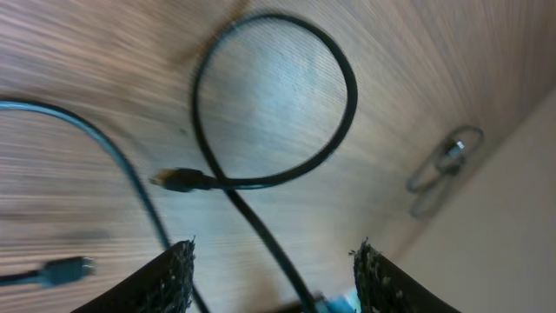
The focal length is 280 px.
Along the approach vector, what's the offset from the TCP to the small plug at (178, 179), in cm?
about 7.4 cm
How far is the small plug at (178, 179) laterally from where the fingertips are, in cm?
5.9 cm to the left
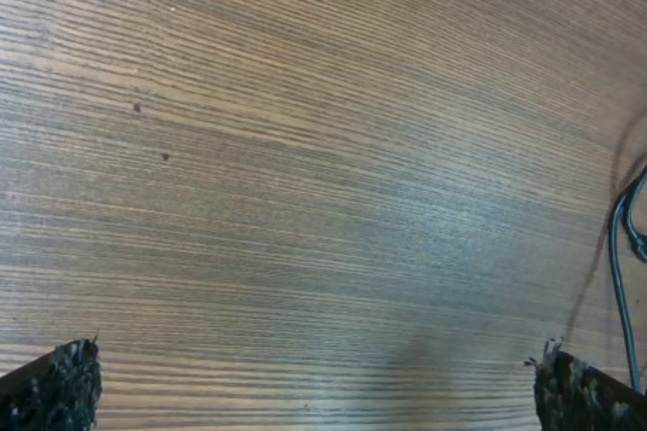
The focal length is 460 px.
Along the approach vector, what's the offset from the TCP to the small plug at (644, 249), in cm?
about 23.9 cm
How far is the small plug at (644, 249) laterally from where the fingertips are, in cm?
25.2 cm to the right
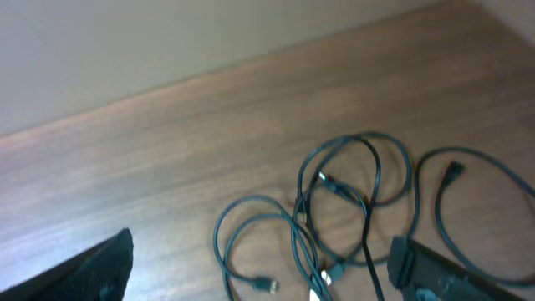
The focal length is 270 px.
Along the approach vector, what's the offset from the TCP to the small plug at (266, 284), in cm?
about 15.7 cm
